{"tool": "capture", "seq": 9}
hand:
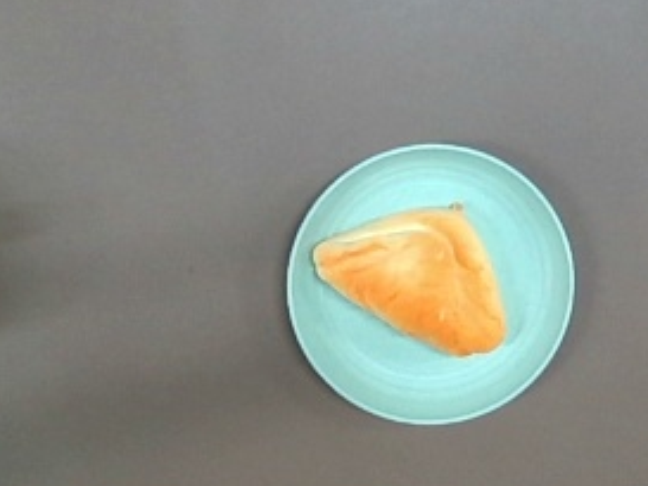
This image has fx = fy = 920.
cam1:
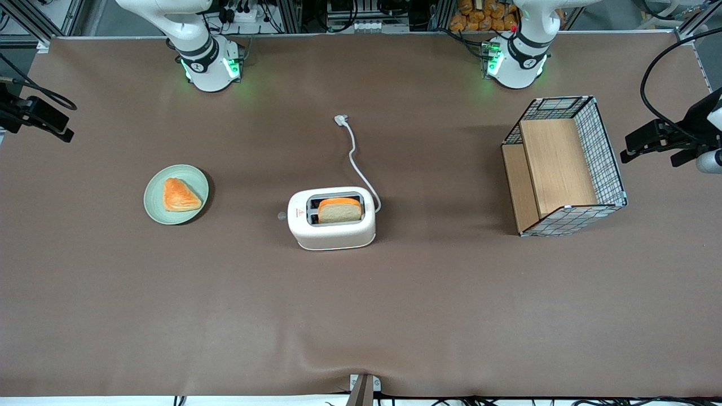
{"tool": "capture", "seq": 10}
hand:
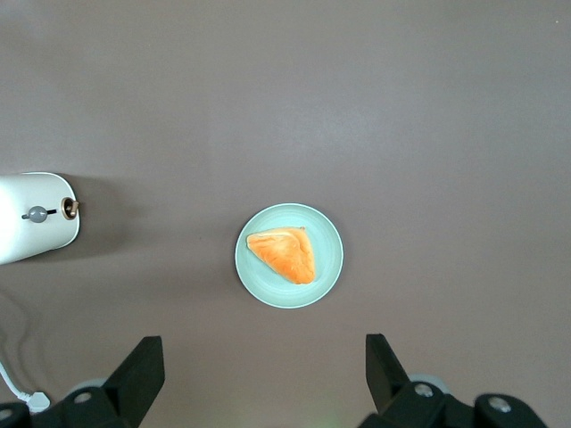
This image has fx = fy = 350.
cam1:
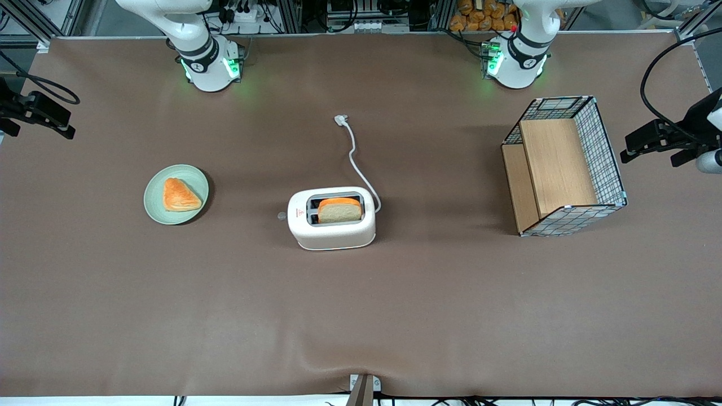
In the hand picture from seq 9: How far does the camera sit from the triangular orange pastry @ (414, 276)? Roughly 61.4 cm.
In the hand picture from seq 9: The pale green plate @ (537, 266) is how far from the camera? Close to 64.2 cm.
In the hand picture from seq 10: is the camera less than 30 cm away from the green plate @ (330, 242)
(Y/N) N
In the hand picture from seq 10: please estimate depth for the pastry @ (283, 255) Looks like 61.4 cm.
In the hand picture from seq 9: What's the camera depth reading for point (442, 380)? 65.7 cm from the camera.
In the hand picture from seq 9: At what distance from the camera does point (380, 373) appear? 65.8 cm, roughly.
